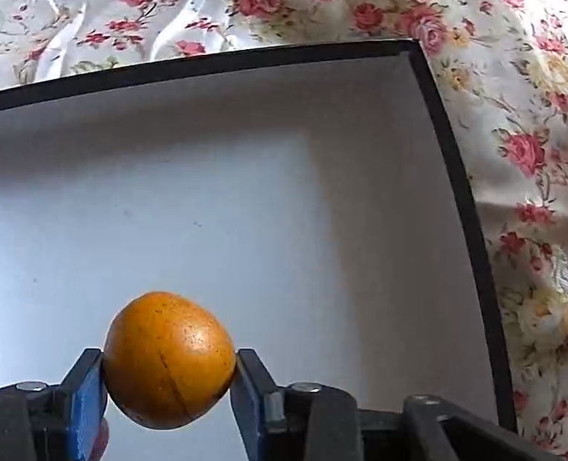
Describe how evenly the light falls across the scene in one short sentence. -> The light is uneven, with soft shadows along the inner sides.
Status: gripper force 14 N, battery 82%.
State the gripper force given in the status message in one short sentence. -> The gripper force is 14 N.
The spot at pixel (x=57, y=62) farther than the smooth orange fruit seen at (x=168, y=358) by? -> 0.110 meters
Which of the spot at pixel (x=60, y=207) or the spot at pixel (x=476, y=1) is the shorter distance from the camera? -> The spot at pixel (x=60, y=207)
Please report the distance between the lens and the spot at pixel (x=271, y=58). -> 0.215 meters
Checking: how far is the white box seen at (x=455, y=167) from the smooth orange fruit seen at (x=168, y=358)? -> 0.158 meters
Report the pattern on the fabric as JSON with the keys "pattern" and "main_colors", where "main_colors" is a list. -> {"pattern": "floral", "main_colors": ["white", "pink", "red"]}
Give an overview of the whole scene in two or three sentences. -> A dark gripper holds a round orange fruit between its jaws. Below it is a shallow, pale-lined box or tray with a black rim, resting on a white cloth printed with pink and red flowers.
